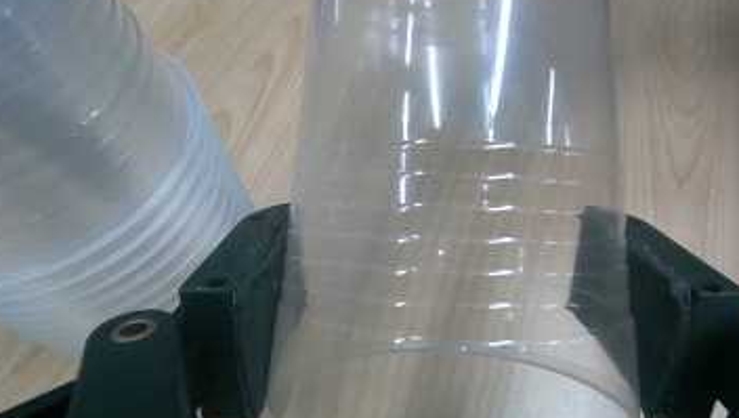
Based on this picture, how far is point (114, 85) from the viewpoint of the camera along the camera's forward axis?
8.8cm

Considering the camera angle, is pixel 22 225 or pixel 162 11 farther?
pixel 162 11

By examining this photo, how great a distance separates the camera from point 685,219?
0.617 feet

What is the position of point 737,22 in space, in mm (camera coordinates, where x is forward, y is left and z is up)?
(259, -218, 111)

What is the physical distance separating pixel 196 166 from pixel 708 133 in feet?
0.762

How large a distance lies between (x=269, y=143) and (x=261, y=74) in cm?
5.3

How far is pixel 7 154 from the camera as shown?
0.075 m

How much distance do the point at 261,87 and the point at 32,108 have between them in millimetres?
183

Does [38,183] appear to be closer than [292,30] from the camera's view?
Yes

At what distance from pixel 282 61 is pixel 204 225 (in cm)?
17.0

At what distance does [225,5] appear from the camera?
0.298 m

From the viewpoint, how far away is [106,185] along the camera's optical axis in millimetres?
90

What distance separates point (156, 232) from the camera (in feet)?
0.334

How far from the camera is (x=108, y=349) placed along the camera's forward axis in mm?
66

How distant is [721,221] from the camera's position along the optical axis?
18.6cm

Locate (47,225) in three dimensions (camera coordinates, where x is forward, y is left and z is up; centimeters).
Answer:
(8.6, 5.9, -0.3)

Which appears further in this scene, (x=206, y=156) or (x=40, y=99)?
(x=206, y=156)

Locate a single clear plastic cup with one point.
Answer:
(456,232)
